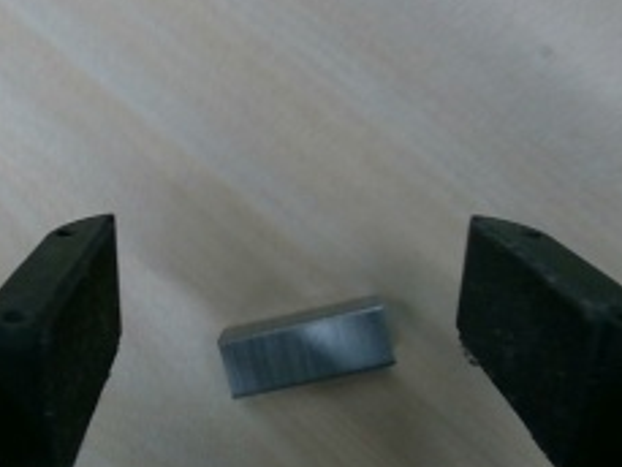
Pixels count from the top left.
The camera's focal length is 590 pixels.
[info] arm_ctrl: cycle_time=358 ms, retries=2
Question: Report the depth value at the staple strip at (x=308, y=343). Use cm. Just the number.
Answer: 12.1

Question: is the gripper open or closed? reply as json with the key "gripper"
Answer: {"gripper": "open"}

Question: So how far away from us is the spot at (x=571, y=118) in this picture? Use cm. Just the number.
Answer: 12.8

Question: please estimate depth for the spot at (x=351, y=50)
Use cm. Just the number.
Answer: 12.7

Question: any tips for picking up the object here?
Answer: grip it gently by its sides

Question: What depth would a depth sensor at the camera report for the spot at (x=272, y=109)? Use cm. Just the number.
Answer: 12.8

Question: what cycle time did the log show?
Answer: the log showed a cycle time of 358 ms.

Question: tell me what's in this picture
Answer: a small, shiny grey rectangular piece, maybe a strip of staples, lies on a pale wood-look surface with a dark gripper finger on each side.

